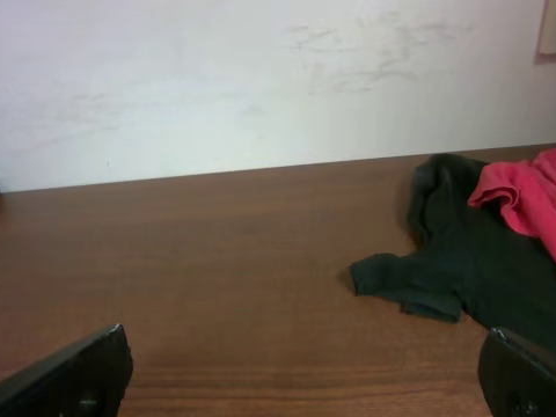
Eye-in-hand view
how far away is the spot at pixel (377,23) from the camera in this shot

515 millimetres

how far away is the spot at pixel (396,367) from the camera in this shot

275 millimetres

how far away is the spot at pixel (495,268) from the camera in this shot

336 millimetres

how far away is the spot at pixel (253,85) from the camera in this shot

571 millimetres

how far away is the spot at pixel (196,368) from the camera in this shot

304 millimetres

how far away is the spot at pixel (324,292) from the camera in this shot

357 millimetres

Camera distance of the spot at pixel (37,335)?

365 millimetres

